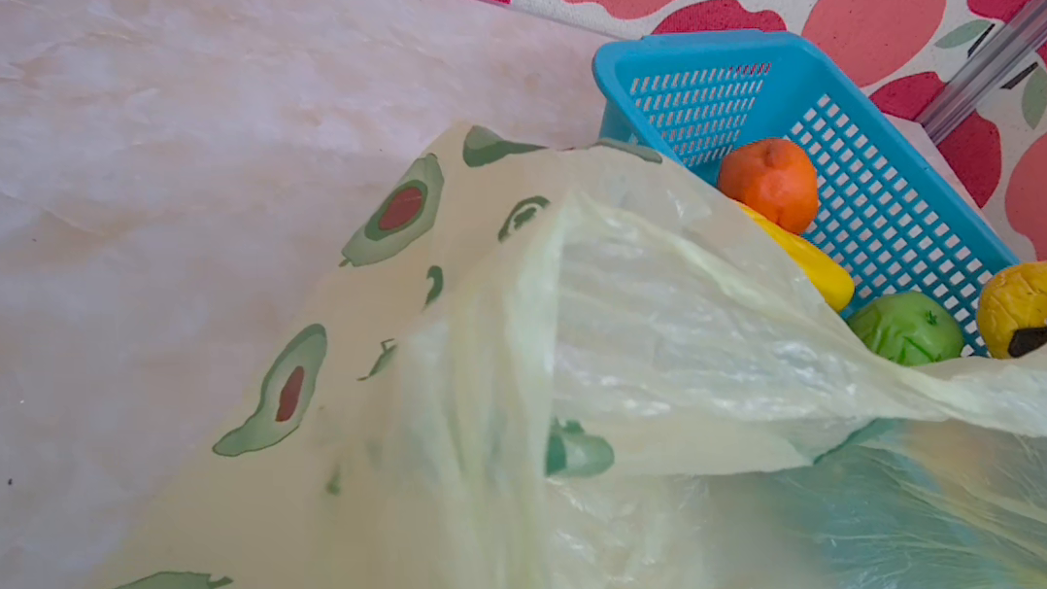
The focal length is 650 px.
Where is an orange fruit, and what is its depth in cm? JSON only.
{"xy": [768, 176], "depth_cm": 41.9}
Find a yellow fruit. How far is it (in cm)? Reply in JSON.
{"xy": [1040, 294], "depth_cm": 35.4}
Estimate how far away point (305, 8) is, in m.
0.438
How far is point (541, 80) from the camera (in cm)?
51.3
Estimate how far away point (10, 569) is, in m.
0.215
